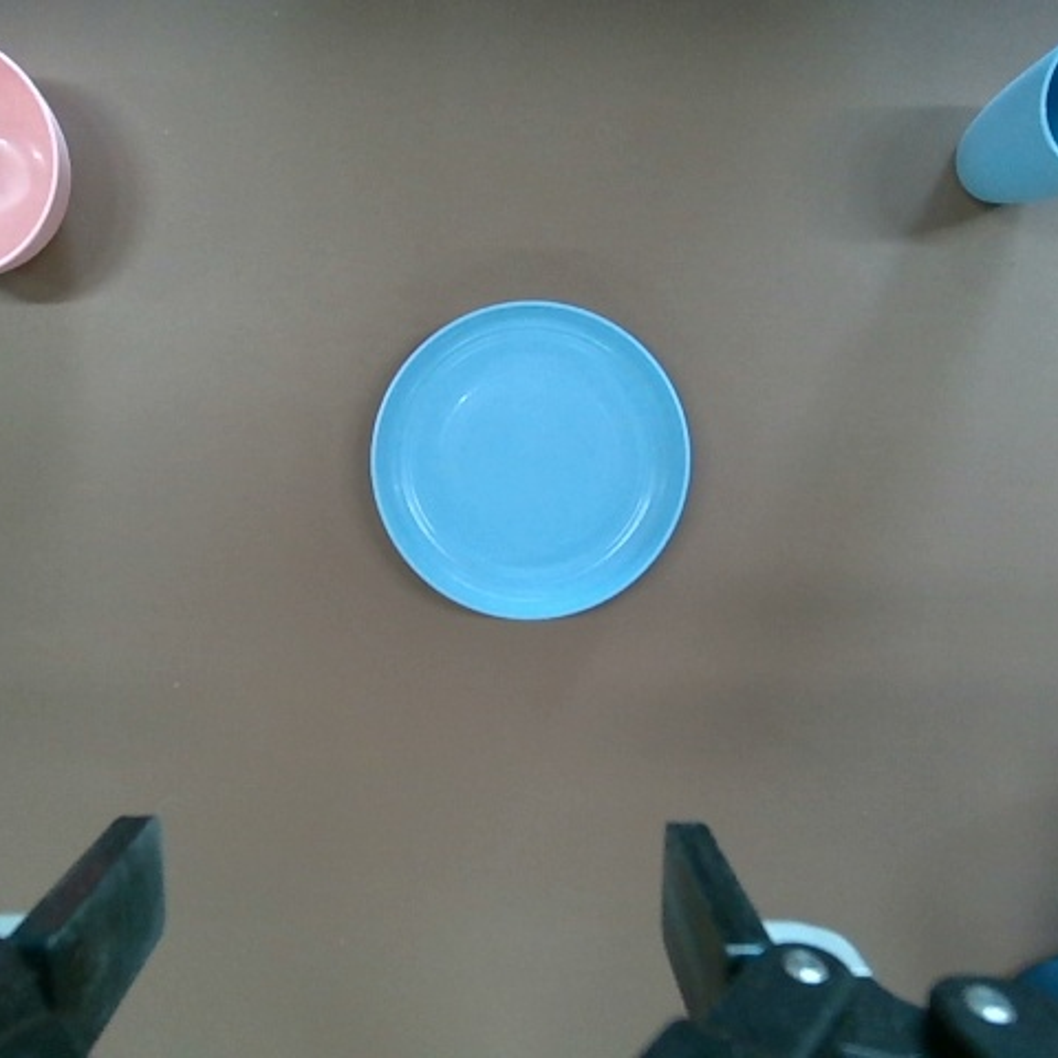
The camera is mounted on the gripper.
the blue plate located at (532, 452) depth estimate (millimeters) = 548
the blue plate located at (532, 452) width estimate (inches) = 8
